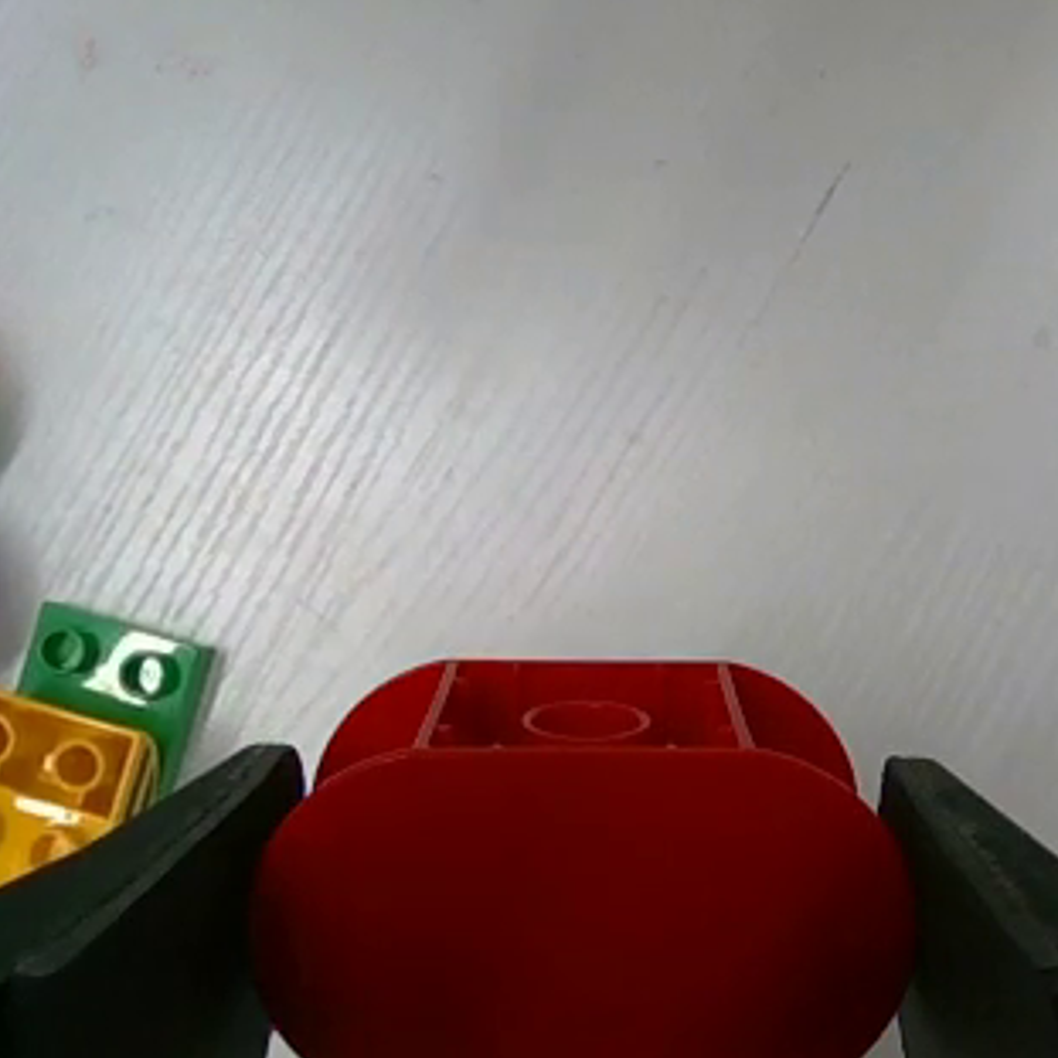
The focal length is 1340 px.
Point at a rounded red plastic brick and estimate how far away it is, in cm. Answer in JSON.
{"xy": [580, 869], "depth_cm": 12.2}
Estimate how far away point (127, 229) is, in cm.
26.3
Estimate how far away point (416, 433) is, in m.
0.264
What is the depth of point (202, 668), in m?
0.259
